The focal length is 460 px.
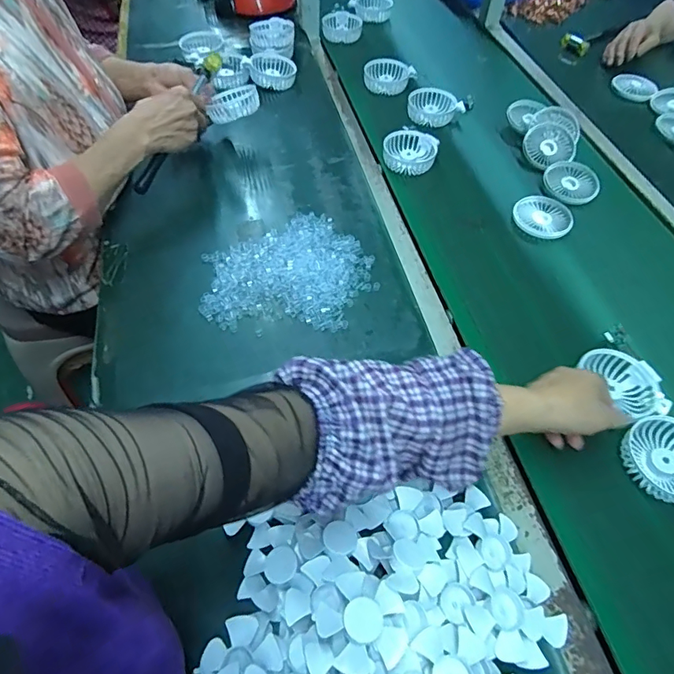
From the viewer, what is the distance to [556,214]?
0.733m

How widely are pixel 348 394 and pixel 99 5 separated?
1.583m

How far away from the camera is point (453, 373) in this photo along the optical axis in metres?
0.383

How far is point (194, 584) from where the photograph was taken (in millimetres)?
419

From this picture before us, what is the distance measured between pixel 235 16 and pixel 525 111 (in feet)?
2.523

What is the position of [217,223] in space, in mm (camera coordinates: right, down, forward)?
(-184, -175, 709)

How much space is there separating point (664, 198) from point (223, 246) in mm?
745

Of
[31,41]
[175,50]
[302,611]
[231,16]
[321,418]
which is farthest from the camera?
[231,16]

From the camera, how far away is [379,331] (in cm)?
59.0

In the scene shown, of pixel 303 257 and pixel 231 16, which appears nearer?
pixel 303 257

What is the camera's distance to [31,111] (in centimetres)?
57.8

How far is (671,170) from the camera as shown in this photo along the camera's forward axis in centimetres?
83.5

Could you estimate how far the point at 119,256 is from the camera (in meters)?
0.652

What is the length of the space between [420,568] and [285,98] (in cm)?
86.9

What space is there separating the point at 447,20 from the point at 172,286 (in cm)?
108.8

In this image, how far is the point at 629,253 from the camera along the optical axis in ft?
2.323

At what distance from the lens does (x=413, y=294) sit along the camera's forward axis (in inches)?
24.36

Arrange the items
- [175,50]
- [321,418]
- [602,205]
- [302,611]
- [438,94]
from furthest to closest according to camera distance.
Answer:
1. [175,50]
2. [438,94]
3. [602,205]
4. [302,611]
5. [321,418]

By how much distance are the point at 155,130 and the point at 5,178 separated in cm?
19.9

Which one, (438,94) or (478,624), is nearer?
(478,624)

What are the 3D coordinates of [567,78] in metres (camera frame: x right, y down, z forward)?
(0.555, -0.624, 1.108)

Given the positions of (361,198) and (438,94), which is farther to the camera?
(438,94)

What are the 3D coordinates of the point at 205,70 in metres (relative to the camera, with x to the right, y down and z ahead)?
(-0.203, -0.413, 0.712)
